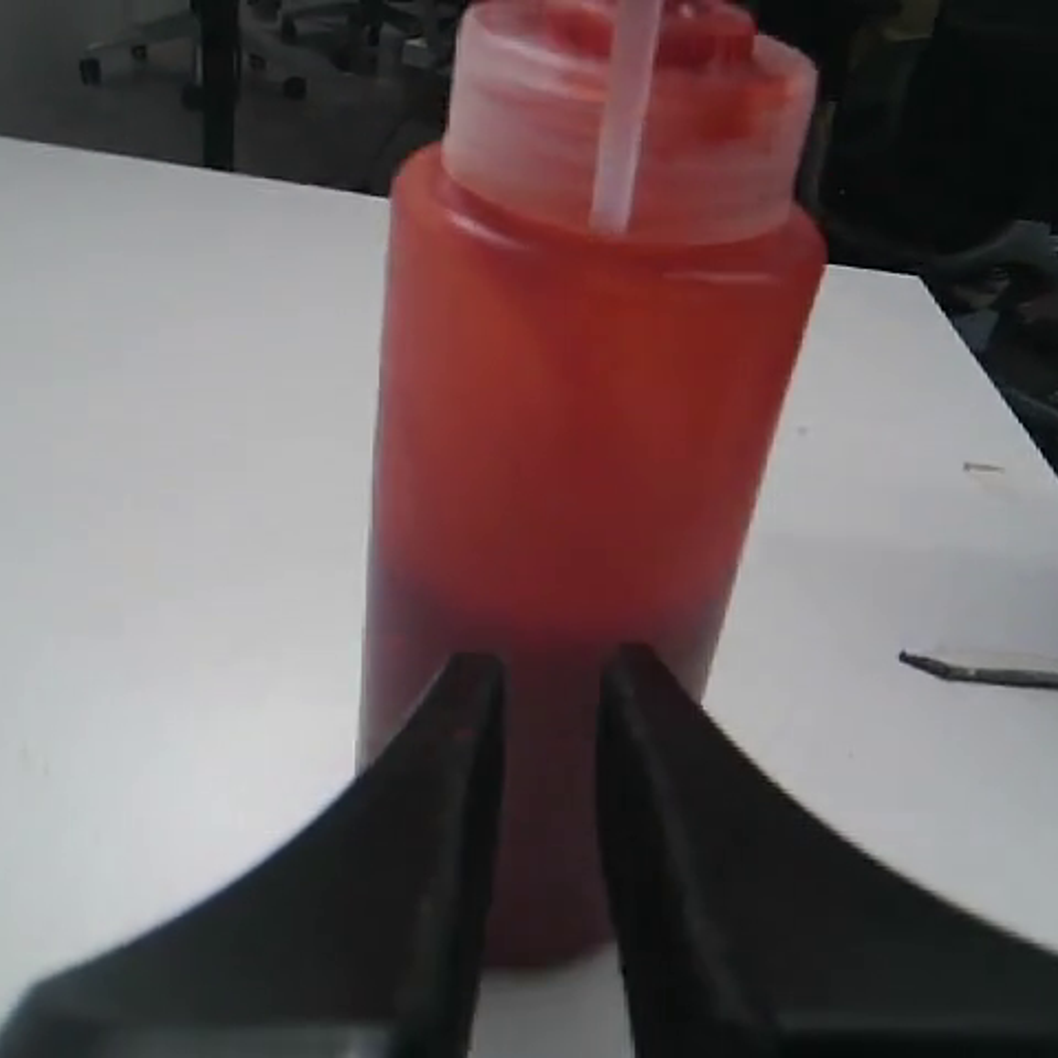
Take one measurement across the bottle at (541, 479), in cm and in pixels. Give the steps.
True span ≈ 6.3 cm
Opposite edges: (375, 469), (756, 492)
Span in pixels = √((756 - 375)² + (492 - 469)²) = 382 px
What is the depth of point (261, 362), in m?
0.409
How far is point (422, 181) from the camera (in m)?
0.158
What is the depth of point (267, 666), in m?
0.276
